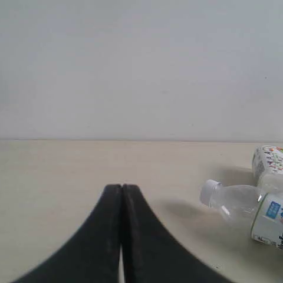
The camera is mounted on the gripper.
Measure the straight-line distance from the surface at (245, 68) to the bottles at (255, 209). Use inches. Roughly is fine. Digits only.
14
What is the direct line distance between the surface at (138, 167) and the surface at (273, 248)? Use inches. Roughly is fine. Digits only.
11
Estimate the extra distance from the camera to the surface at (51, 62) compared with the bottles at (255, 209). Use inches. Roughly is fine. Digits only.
8
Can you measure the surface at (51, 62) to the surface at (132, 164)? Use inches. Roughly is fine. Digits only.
11
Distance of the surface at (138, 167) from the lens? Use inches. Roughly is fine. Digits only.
23
